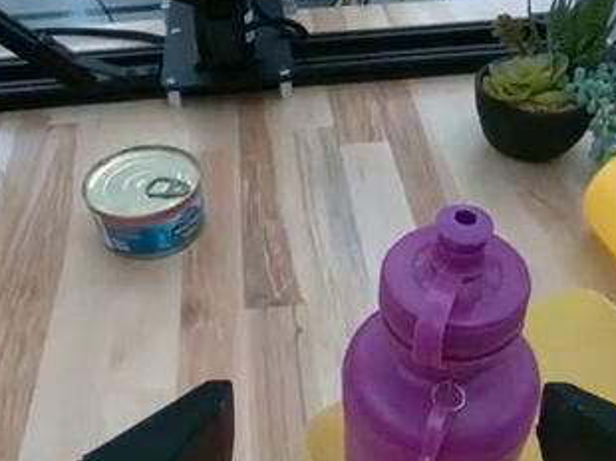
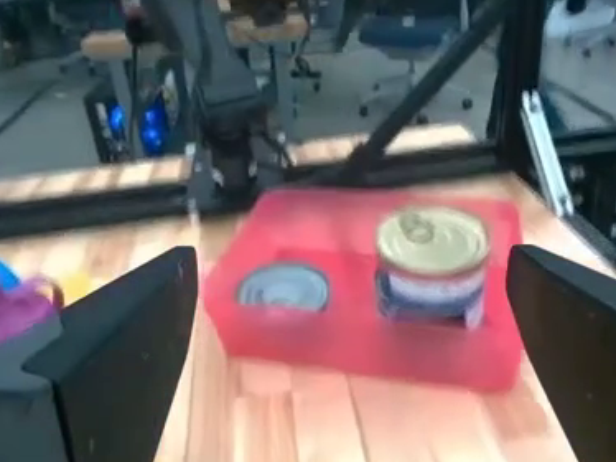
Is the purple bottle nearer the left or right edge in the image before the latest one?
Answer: right
